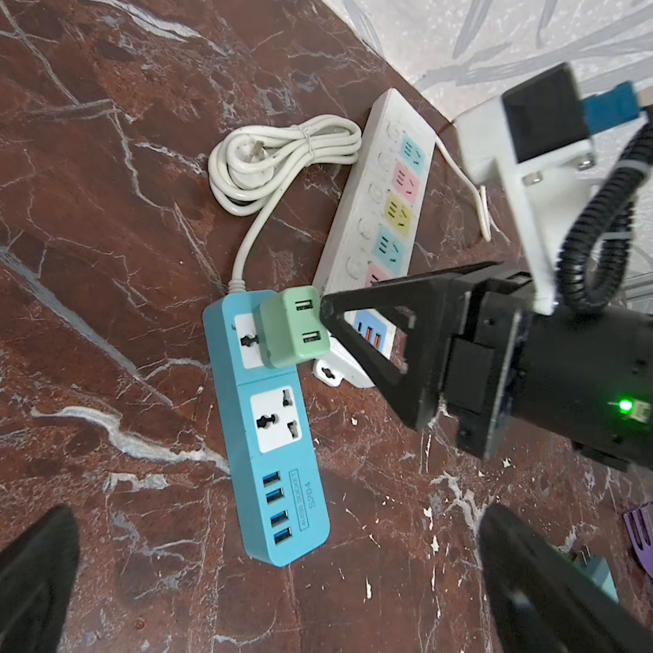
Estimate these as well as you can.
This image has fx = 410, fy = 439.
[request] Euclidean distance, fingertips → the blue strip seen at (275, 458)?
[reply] The blue strip seen at (275, 458) is 17.4 centimeters away.
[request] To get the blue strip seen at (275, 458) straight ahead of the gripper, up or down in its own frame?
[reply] For pointing at the blue strip seen at (275, 458), the required vertical shift in the end effector's frame is down.
